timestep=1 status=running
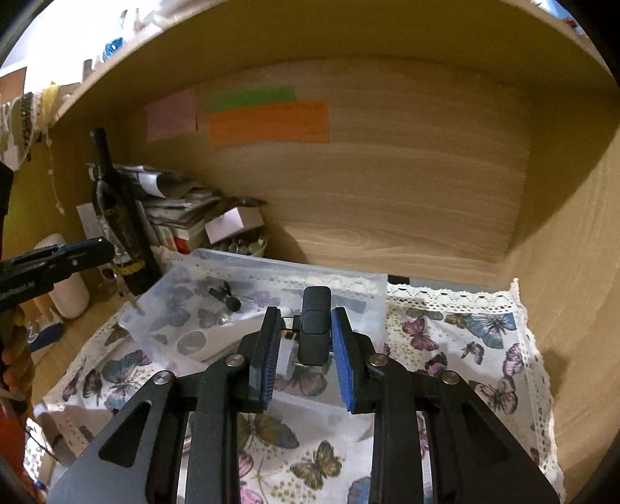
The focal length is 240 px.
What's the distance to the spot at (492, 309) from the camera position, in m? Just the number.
0.261
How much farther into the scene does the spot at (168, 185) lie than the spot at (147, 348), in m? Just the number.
0.137
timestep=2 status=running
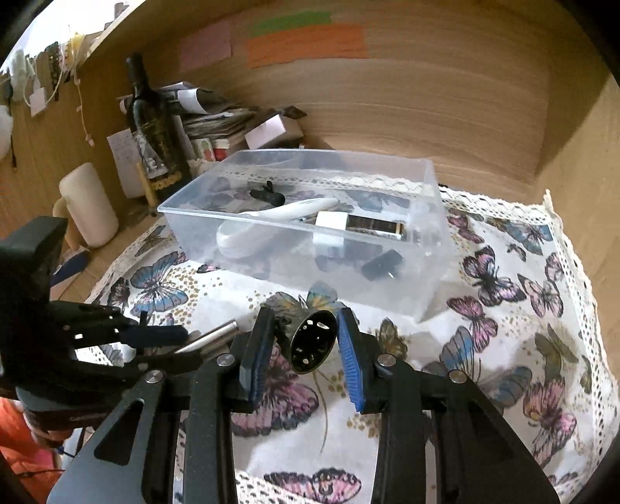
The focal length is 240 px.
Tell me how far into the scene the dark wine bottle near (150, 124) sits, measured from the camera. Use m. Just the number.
0.262
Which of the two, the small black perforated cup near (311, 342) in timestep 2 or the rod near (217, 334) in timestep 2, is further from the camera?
rod
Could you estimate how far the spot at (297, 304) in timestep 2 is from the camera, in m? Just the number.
0.199
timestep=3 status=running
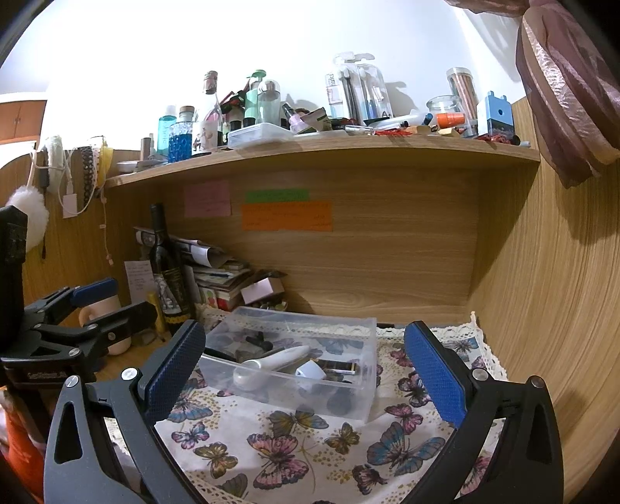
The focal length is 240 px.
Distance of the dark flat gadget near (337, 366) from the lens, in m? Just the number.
0.356
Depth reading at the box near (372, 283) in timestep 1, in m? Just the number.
0.258
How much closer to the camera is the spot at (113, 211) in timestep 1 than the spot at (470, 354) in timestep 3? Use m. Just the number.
0.068
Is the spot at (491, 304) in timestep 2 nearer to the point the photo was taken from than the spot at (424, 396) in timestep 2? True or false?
false
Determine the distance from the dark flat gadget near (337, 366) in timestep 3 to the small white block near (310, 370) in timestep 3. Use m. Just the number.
0.060
